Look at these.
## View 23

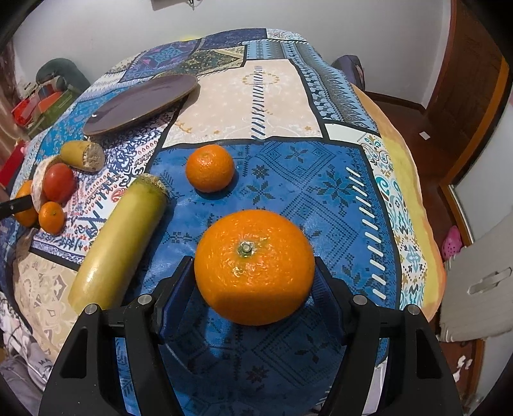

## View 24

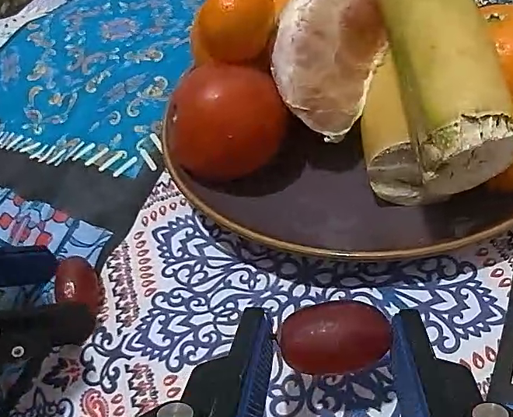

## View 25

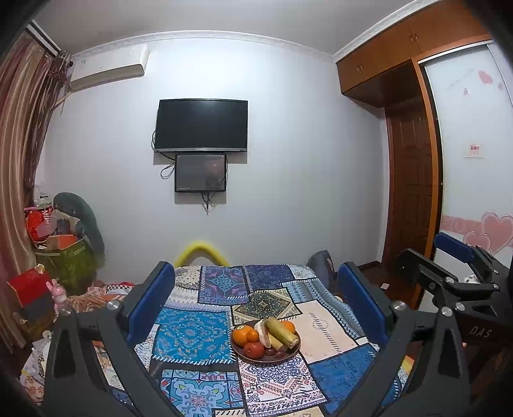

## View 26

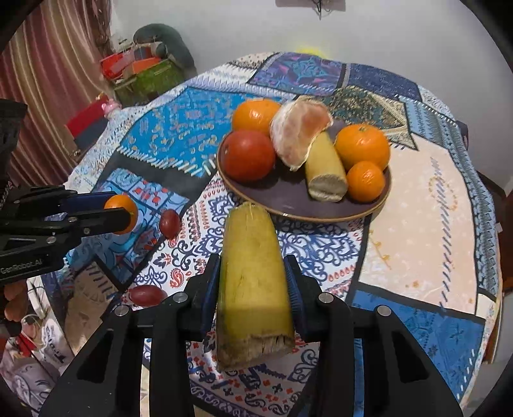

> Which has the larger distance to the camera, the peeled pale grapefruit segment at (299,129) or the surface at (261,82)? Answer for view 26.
the surface at (261,82)
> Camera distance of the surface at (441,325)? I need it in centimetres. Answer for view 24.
roughly 14.7 centimeters
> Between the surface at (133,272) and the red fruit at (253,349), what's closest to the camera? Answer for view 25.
the red fruit at (253,349)
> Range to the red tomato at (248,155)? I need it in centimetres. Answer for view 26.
roughly 15.9 centimeters
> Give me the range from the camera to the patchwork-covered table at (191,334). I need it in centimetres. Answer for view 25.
roughly 46.5 centimeters
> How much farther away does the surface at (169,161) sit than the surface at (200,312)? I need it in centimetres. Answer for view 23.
roughly 6.8 centimeters
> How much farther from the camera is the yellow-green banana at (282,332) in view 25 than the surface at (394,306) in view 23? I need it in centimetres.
33.0 centimeters
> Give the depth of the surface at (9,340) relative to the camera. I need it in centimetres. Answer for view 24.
roughly 15.0 centimeters
